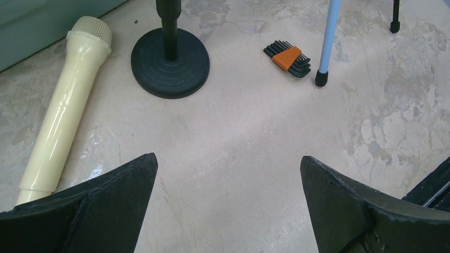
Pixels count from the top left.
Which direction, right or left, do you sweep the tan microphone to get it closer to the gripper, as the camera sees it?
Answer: Right.
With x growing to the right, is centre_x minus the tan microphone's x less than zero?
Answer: No.
